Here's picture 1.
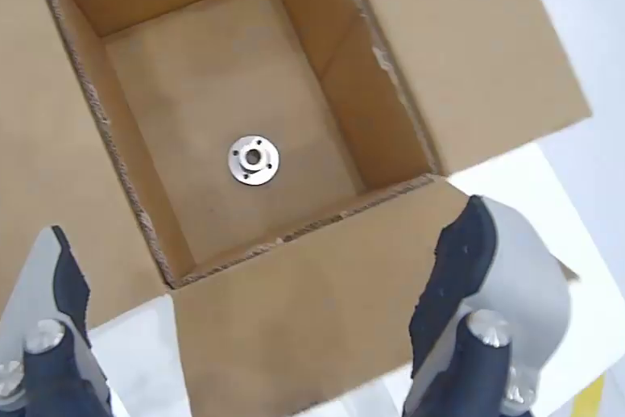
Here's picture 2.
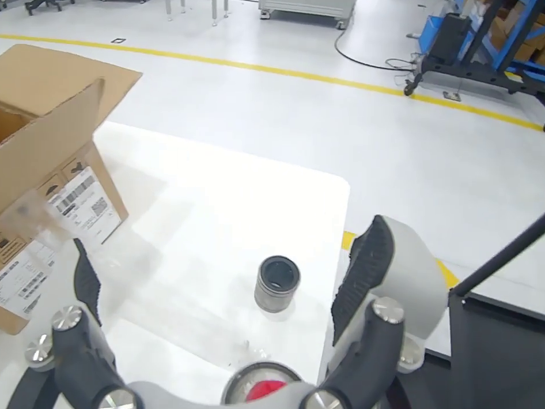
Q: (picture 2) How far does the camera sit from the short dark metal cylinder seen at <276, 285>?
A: 33.0cm
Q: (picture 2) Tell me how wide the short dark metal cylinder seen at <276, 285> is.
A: 4.8cm
